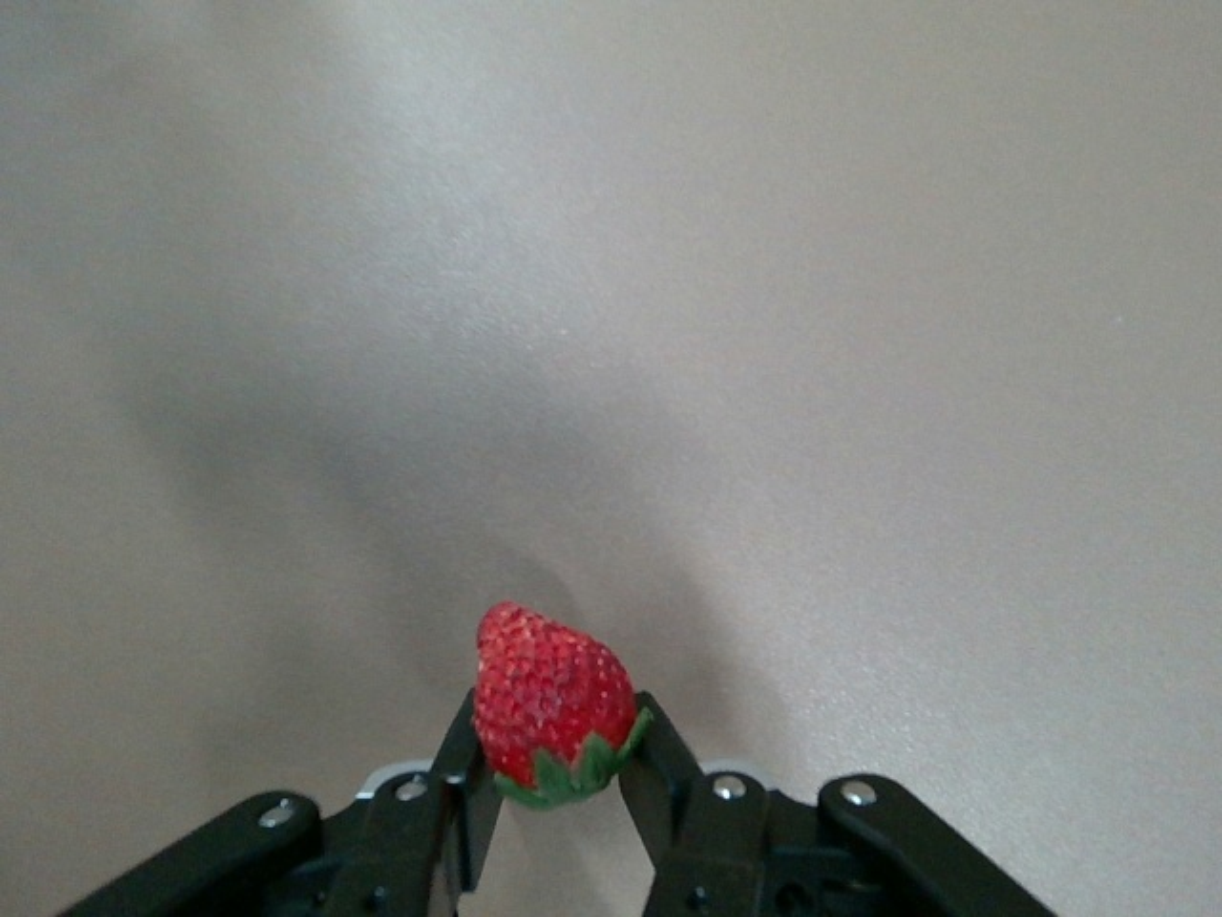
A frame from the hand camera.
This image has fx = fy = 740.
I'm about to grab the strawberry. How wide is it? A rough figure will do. About 30 mm.
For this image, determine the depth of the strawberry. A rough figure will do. About 128 mm.
